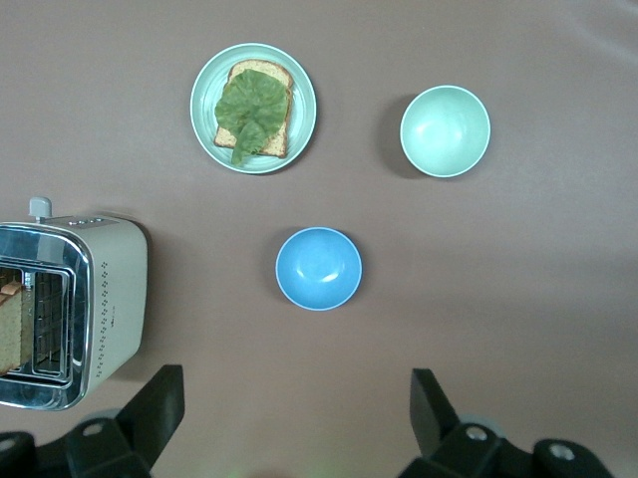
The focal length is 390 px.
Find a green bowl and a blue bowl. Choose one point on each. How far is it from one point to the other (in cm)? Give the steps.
Green bowl: pixel (446, 119), depth ≈ 61.8 cm
Blue bowl: pixel (317, 268), depth ≈ 65.3 cm
Offset across the image ≈ 31.7 cm
Depth offset = 65.3 - 61.8 = 3.5 cm
Straight-line distance = √(offset across the image² + depth offset²) = √(31.7² + 3.5²) = 31.9 cm
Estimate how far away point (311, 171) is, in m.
0.65
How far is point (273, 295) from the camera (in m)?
0.67
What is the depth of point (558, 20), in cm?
60.5
